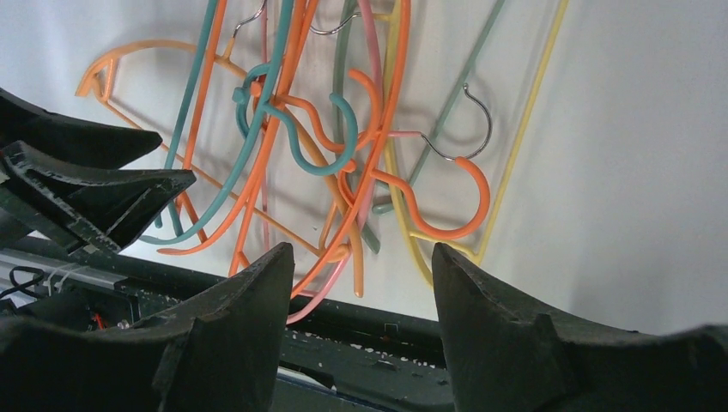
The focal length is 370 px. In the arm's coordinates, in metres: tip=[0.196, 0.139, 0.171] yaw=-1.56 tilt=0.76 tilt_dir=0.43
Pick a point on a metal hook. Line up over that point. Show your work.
Metal hook: at (448, 158)
Spot straight below the gripper: (439, 187)
Error right in the picture: about 0.007 m
Error up in the picture: about 0.024 m
Picture right, in the arm's axes = (cos(yaw), sin(yaw)) = (cos(-1.56), sin(-1.56)) = (0.011, -1.000)
Picture up, in the arm's axes = (-sin(yaw), cos(yaw)) = (1.000, 0.011)
Move = error right * picture right + error up * picture up = 0.007 * (0.011, -1.000) + 0.024 * (1.000, 0.011) = (0.024, -0.007) m
Goal = tip + move = (0.196, 0.139) + (0.024, -0.007) = (0.220, 0.132) m
Distance to move = sqrt(0.024^2 + (-0.007)^2) = 0.025 m
Lined up before moving (within 0.02 m)? 0.025 >= 0.02, so no
